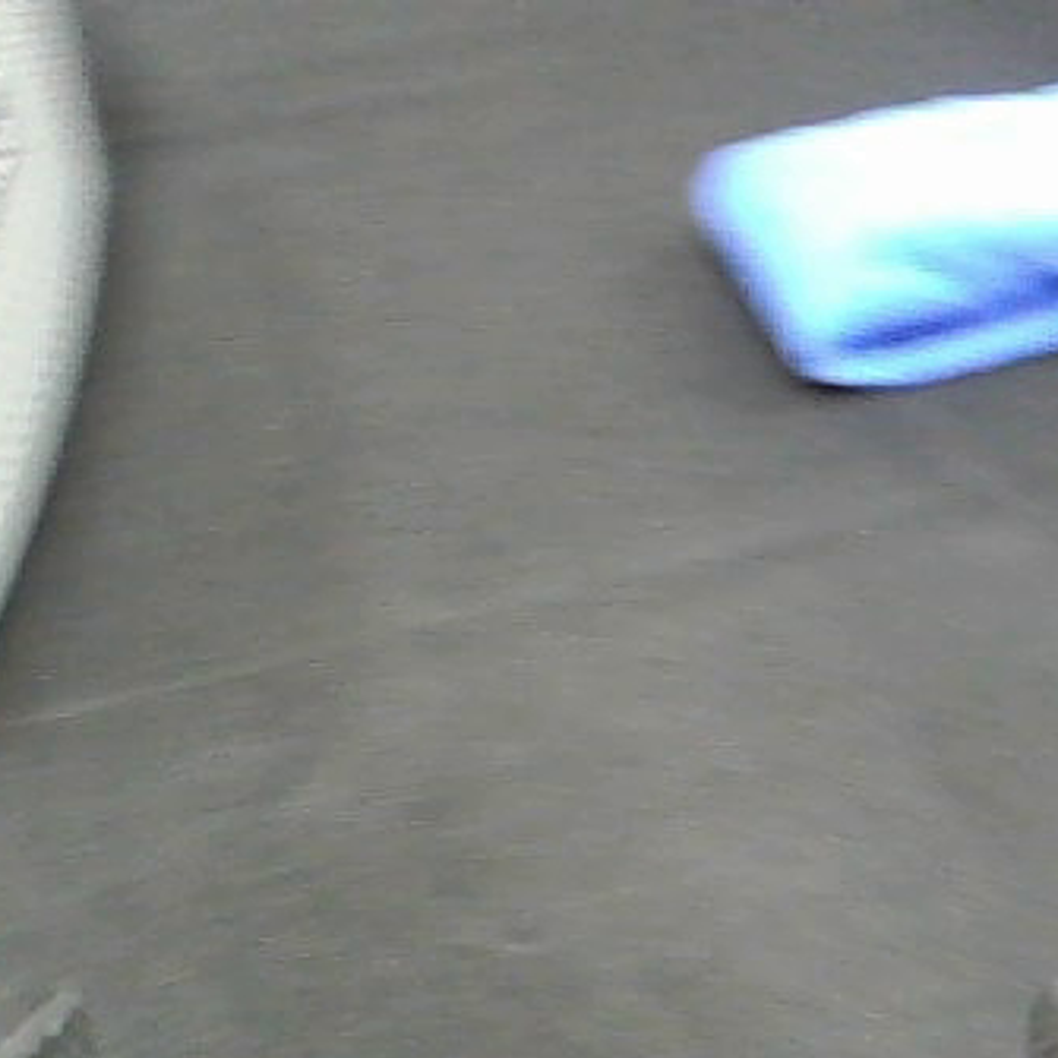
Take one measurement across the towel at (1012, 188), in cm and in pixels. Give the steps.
True size ~ 9.6 cm
Edge pixels: (992, 96), (1049, 349)
Size in pixels = sqrt((1049 - 992)**2 + (349 - 96)**2) = 259 px
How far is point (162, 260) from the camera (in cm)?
58.3
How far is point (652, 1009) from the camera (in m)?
0.391
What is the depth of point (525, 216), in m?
0.601
